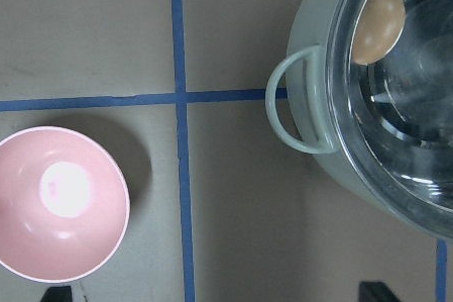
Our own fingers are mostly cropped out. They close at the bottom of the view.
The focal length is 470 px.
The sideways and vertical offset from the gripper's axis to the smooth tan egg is 140 millimeters to the right and 117 millimeters up.
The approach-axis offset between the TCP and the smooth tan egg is 197 millimeters.
